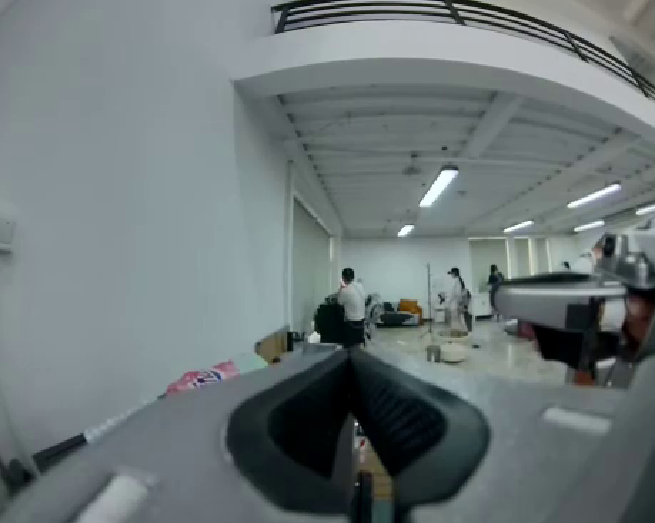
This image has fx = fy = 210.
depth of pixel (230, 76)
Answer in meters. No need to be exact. 1.0 m
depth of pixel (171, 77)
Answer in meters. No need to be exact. 0.6 m
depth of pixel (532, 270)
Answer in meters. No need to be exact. 4.0 m
